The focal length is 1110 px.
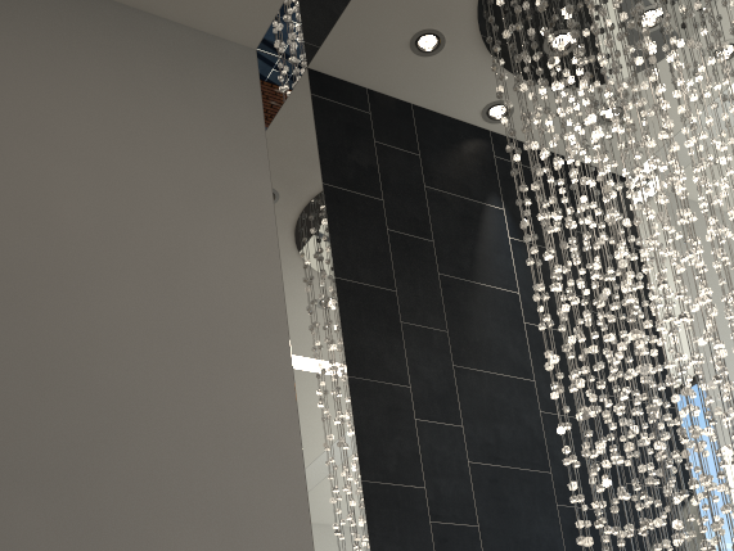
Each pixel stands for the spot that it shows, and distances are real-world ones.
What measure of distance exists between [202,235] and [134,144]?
510 millimetres

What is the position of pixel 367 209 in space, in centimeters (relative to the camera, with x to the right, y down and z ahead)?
(0, -32, 626)

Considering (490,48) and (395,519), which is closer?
(395,519)

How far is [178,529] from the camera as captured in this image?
468 cm

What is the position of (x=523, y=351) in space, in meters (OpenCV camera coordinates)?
(0.87, 0.41, 6.33)

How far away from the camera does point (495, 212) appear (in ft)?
22.3

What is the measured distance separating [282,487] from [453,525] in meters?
0.93

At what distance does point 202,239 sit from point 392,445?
4.29 feet

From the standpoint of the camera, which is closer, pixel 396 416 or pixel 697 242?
pixel 697 242

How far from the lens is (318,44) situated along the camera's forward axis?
21.2 ft

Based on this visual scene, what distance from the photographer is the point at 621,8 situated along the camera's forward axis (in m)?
6.27

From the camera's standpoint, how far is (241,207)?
5819mm

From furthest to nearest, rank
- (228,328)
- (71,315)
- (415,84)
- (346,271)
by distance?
(415,84) → (346,271) → (228,328) → (71,315)

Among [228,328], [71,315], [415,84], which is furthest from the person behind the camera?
[415,84]

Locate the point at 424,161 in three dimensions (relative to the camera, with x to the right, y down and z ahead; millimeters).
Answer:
(333, -609, 6702)

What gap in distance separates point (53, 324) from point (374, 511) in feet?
5.34

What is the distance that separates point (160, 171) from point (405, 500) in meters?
1.92

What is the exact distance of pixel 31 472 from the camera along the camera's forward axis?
14.8 ft

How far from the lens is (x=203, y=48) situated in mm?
6252

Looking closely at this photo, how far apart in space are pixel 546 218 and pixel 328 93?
4.93 ft

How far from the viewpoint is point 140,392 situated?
16.3 feet

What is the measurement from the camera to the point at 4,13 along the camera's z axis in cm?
571

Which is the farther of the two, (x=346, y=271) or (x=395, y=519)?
(x=346, y=271)
